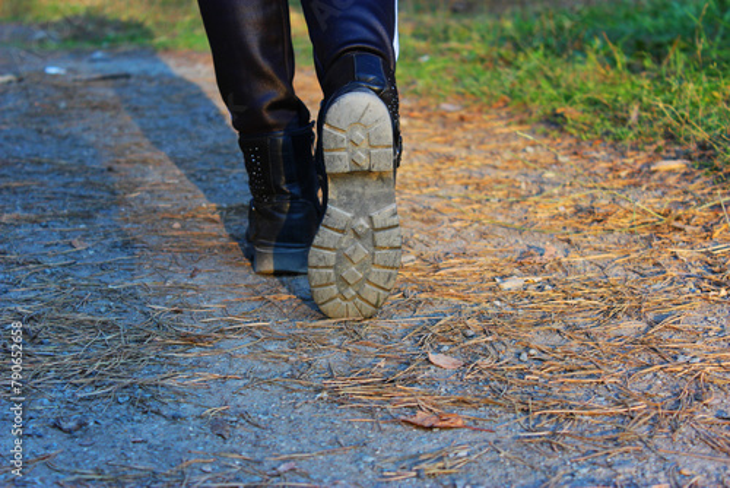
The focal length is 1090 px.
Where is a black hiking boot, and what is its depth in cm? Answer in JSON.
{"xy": [358, 190], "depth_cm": 121.5}
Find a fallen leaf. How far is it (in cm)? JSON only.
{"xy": [435, 420], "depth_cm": 107.9}
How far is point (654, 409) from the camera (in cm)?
108.8
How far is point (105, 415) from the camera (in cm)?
109.5
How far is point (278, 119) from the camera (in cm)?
135.6
